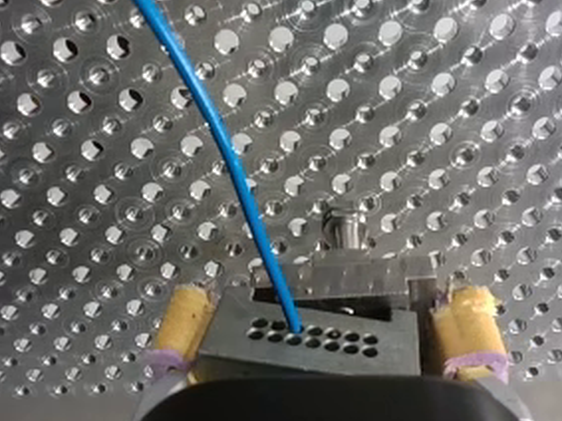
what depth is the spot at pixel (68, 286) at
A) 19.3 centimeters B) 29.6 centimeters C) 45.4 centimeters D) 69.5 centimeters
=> B)
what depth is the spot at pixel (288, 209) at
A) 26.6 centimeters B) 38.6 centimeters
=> A)
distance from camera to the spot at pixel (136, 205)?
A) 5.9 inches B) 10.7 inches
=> B)
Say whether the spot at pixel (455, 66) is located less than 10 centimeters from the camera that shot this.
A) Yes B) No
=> B)
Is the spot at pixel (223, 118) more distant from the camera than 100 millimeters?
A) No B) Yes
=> B)
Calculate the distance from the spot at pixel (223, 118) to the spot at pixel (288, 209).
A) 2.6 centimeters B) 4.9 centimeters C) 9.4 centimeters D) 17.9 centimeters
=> B)
